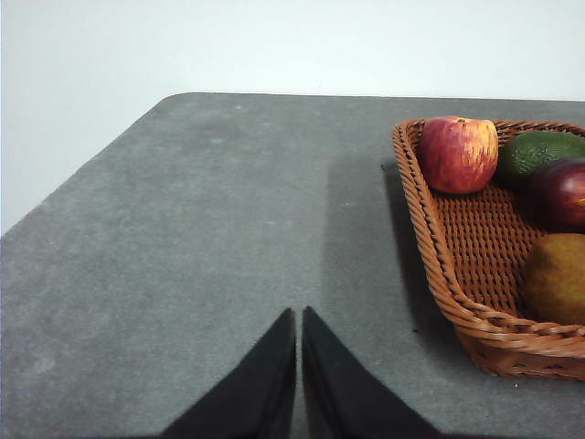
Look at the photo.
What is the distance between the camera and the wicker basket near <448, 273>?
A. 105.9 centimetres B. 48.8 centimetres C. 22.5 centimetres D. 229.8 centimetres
C
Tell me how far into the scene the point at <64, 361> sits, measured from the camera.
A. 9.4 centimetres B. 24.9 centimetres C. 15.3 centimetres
B
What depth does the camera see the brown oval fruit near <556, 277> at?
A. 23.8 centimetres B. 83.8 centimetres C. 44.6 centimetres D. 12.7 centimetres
A
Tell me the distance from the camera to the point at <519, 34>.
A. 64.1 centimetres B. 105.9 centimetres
A
